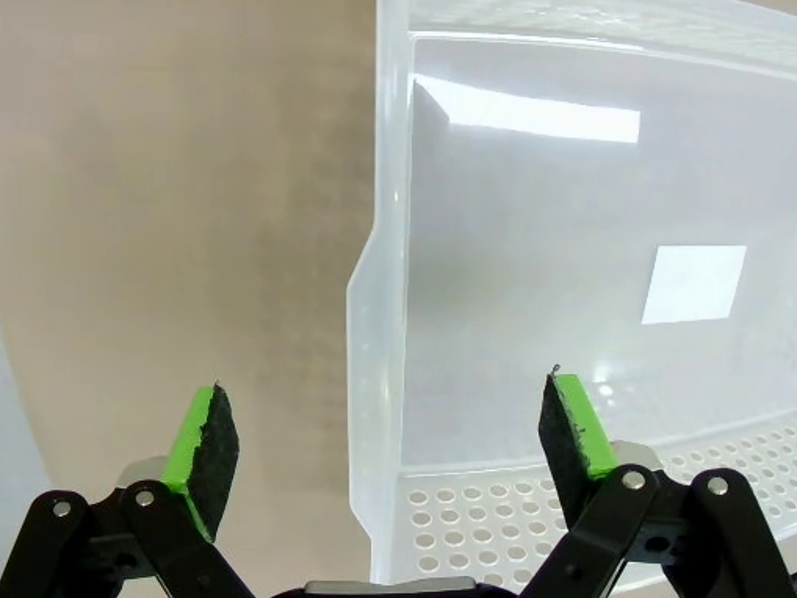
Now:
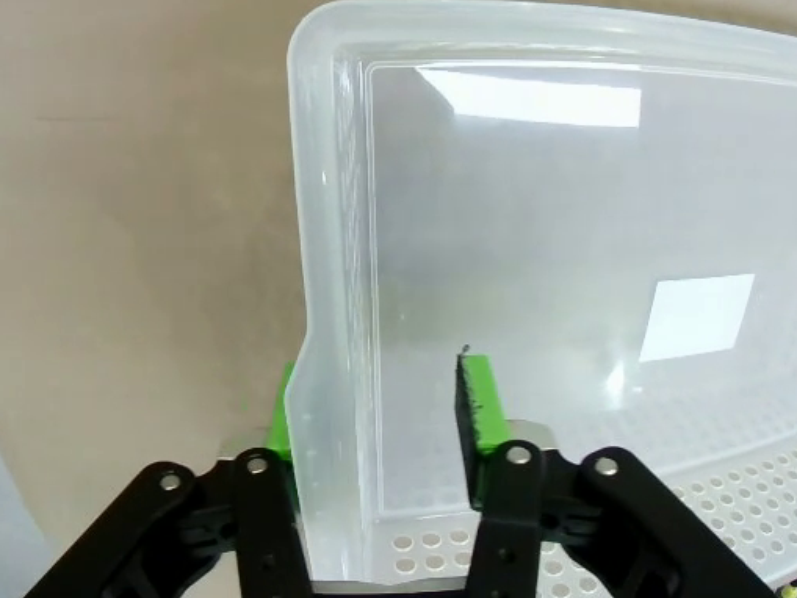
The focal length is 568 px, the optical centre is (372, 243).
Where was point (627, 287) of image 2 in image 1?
[631, 251]
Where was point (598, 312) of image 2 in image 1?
[606, 274]
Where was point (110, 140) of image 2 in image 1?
[173, 93]
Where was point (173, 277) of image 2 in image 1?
[220, 225]
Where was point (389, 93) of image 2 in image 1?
[426, 66]
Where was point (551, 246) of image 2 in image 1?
[565, 209]
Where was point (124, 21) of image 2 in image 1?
out of view
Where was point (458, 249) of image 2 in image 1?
[482, 207]
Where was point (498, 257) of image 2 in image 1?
[518, 216]
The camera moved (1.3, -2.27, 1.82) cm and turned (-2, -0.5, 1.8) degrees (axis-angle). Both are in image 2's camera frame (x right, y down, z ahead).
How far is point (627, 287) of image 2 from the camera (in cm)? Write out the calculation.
In image 1: (631, 251)
Lens distortion: too large to triangulate
Depth ≈ 18.8 cm
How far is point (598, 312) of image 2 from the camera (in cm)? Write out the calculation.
In image 1: (606, 274)
Lens distortion: too large to triangulate
Depth ≈ 19.1 cm
